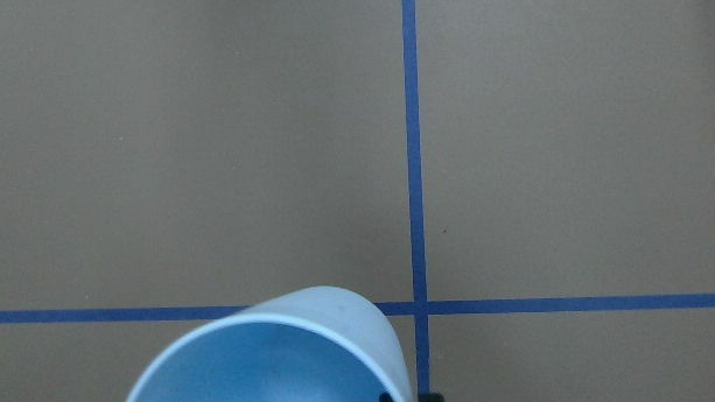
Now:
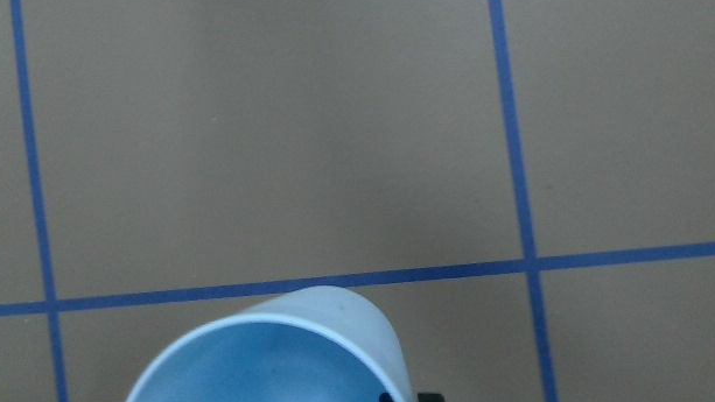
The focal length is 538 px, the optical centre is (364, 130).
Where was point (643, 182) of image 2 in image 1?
[535, 235]
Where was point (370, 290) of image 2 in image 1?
hidden
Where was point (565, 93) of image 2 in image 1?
[468, 141]
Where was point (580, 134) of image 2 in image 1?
[479, 182]
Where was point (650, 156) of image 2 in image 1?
[544, 210]
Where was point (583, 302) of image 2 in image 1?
[468, 349]
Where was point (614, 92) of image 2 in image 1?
[515, 144]
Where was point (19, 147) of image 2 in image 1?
out of view
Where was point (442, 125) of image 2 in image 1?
[347, 161]
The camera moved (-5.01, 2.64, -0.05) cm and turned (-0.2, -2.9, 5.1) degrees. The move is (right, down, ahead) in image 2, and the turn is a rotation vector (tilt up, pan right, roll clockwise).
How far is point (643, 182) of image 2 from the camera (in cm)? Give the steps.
Match in image 1: (535, 235)
Lens distortion: small
Corrected for the turn = (535, 235) rotated by (0.2, 2.9, -5.1) degrees = (574, 218)
Parallax in x = 574 - 643 = -69 px
Pixels from centre = 574 - 364 = 210 px
Depth = (focal length * move right - pixels from centre * move ahead) / parallax = (538 * (-5.01) - 210 * (-0.05)) / (-69) = (-2695.38 - (-10.5)) / (-69) = -2684.88 / (-69) = 38.9 cm
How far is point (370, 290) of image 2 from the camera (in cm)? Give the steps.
Match in image 1: hidden, so can't triangulate
Depth by eye ~ 41.8 cm
